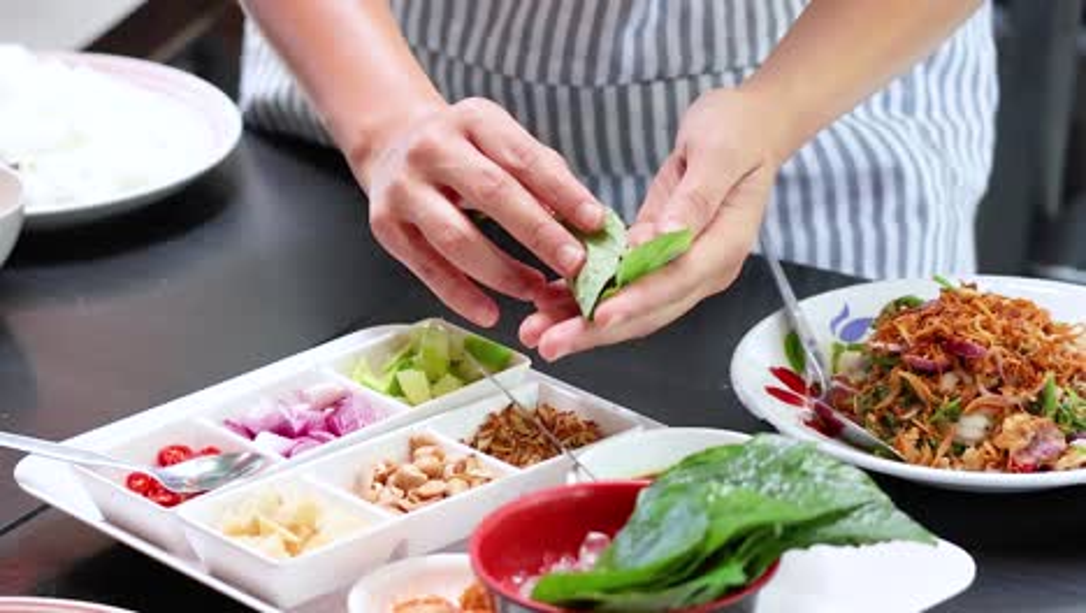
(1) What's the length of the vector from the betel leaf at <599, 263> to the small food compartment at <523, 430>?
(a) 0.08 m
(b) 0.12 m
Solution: b
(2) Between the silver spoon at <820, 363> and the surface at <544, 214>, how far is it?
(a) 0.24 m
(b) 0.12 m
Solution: a
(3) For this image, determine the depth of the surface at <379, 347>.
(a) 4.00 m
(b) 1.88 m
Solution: b
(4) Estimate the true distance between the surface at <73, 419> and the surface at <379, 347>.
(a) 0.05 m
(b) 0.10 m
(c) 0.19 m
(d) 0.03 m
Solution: c
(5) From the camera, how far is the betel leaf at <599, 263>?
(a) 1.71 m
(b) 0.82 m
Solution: a
